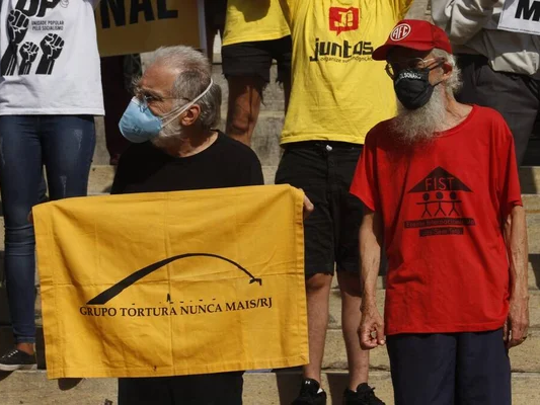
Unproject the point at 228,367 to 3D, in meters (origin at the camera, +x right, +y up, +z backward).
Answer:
(-0.15, -0.58, -6.38)

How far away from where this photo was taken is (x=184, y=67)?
647 centimetres

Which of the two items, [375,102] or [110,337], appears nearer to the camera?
[110,337]

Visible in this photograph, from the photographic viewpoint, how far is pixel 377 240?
21.8ft

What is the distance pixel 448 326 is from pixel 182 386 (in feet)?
3.14

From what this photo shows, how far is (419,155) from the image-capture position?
6.42 meters

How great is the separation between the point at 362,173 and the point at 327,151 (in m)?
1.50

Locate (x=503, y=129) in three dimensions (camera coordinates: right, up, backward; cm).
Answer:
(82, 26, -641)

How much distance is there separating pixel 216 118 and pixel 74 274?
0.75 metres

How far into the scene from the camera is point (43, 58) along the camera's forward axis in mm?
8421

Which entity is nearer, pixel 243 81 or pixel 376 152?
pixel 376 152

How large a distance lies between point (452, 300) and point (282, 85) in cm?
390

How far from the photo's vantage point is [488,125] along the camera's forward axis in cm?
640

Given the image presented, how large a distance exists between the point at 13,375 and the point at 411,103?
2.95 metres

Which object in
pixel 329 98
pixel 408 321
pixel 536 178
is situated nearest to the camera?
pixel 408 321

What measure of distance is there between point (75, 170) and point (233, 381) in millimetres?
2149

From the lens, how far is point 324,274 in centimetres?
797

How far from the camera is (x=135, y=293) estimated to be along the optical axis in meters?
6.45

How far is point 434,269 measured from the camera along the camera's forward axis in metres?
6.33

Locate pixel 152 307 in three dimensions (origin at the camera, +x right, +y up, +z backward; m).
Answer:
(-0.42, -0.37, -6.45)

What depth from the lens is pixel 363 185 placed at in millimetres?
6553

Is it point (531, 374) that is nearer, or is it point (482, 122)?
point (482, 122)

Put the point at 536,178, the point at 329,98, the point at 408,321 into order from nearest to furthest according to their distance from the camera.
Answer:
the point at 408,321, the point at 329,98, the point at 536,178
